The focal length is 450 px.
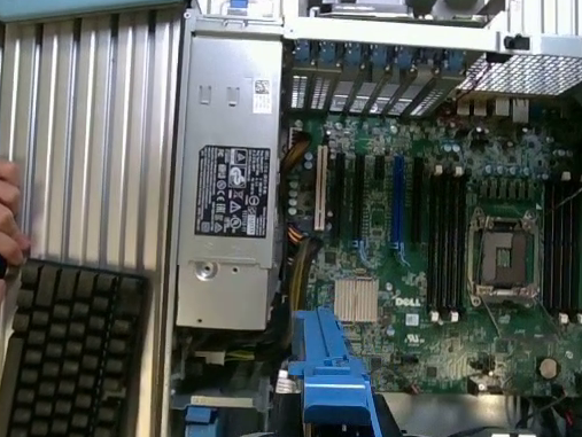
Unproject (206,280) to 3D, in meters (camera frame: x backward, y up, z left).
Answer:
(-0.318, -0.044, 0.060)

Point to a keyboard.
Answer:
(56, 389)

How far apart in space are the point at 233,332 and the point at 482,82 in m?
0.313

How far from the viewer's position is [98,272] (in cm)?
46.5

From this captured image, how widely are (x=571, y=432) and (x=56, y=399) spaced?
528mm

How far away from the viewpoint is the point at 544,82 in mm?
399

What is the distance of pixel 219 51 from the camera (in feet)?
1.079

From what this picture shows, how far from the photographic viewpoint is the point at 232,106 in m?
0.327

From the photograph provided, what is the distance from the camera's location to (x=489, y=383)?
18.17 inches

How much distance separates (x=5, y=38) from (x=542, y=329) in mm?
662

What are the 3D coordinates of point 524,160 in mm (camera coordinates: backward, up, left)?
(-480, 63, -250)

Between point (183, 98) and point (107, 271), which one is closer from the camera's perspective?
point (183, 98)

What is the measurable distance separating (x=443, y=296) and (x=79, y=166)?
410mm

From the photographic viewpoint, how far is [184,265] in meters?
0.317

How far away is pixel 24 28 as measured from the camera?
503 mm

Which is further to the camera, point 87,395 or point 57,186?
point 57,186

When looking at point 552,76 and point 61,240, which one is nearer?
point 552,76

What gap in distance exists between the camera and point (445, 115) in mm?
475
